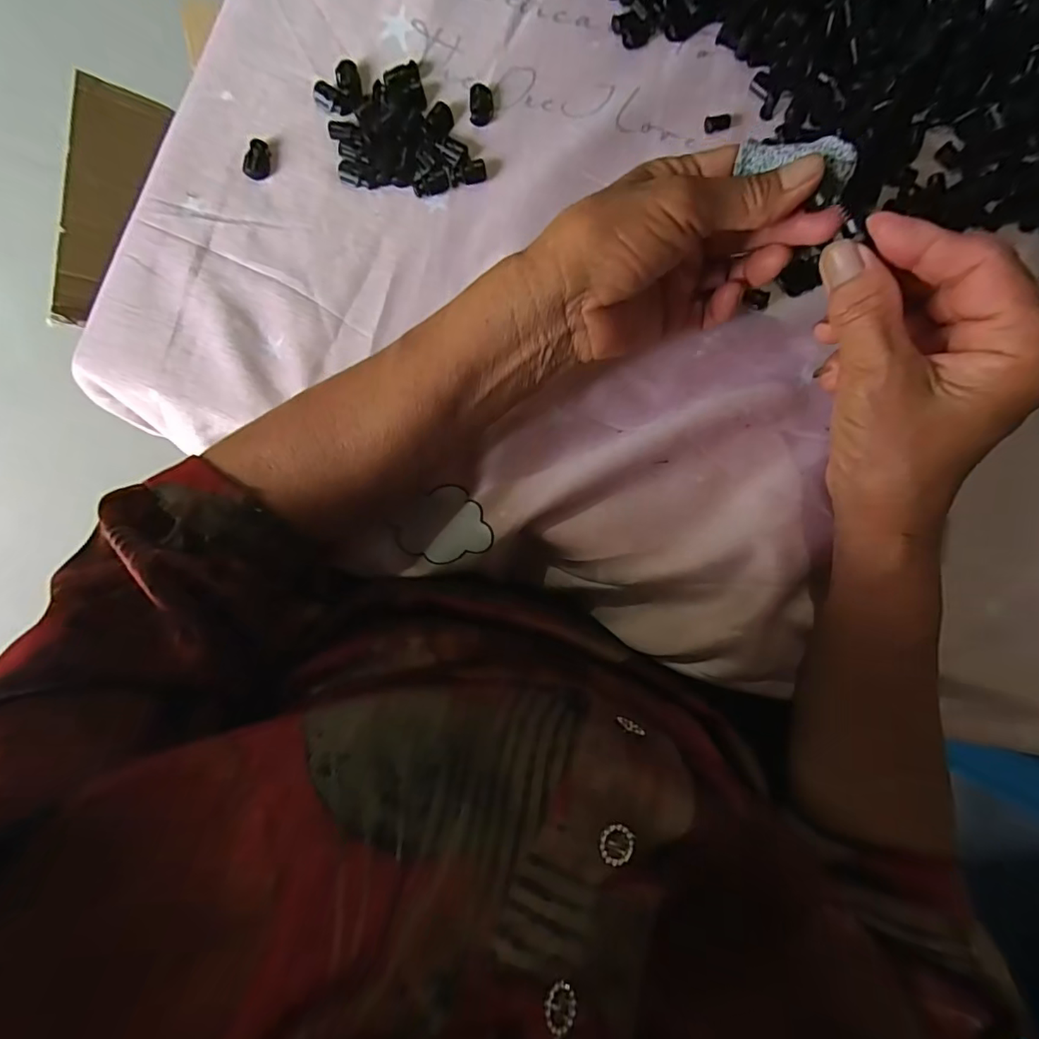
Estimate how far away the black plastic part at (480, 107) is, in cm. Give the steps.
Edges: (481, 83), (480, 127)
Actual size ≈ 2.6 cm
Size in the image = √((481 − 480)² + (127 − 83)²) = 44 px
Focal length ≈ 530 px
Distance from the camera = focal length × actual size / size in the image = 530 × 2.6 / 44 = 31.3 cm
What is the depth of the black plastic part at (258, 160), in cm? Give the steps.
Edges: (256, 138), (257, 181)
Actual size ≈ 2.5 cm
Size in the image = √((257 − 256)² + (181 − 138)²) = 43 px
Distance from the camera = focal length × actual size / size in the image = 530 × 2.5 / 43 = 30.8 cm
